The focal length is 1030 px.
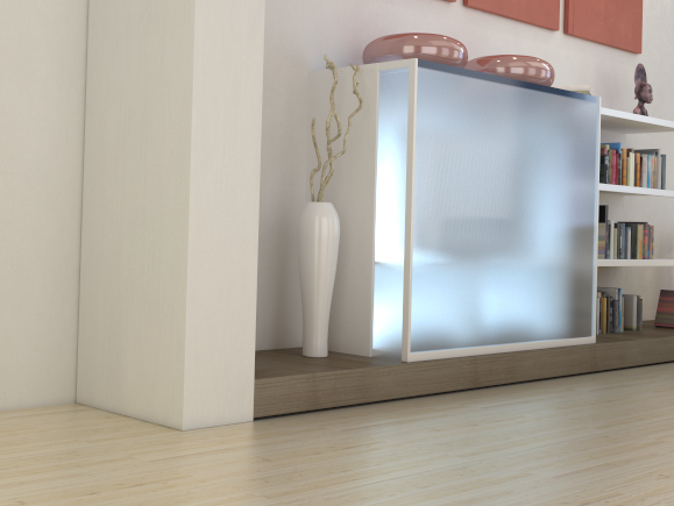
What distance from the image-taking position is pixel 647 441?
4006 mm

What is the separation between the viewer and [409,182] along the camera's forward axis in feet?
15.7

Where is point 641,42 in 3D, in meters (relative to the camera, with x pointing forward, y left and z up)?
(7.66, -2.20, 1.53)

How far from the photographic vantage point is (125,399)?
4038mm

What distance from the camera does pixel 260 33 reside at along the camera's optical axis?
3999 millimetres

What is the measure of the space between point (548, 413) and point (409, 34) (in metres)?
1.92

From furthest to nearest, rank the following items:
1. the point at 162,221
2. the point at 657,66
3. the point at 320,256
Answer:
1. the point at 657,66
2. the point at 320,256
3. the point at 162,221

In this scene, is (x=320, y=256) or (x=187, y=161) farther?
(x=320, y=256)

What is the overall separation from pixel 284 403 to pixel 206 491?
124cm

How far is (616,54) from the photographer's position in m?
7.47

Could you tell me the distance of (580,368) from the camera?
19.1 ft

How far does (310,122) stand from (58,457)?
8.08ft

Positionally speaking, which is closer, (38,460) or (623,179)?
(38,460)

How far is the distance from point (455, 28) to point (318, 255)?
2.03 meters

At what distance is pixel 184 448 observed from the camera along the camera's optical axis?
3496 millimetres

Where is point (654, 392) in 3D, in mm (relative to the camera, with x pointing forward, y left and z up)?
(5302, -1563, -687)

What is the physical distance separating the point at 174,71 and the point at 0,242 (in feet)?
3.20

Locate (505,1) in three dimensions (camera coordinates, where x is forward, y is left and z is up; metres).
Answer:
(6.40, -1.03, 1.55)

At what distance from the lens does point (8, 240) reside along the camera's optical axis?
4.02 meters

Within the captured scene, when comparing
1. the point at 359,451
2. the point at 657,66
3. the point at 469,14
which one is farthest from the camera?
the point at 657,66

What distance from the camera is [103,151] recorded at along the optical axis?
4.16m

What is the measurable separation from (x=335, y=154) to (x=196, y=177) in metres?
1.41

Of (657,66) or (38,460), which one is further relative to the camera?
(657,66)
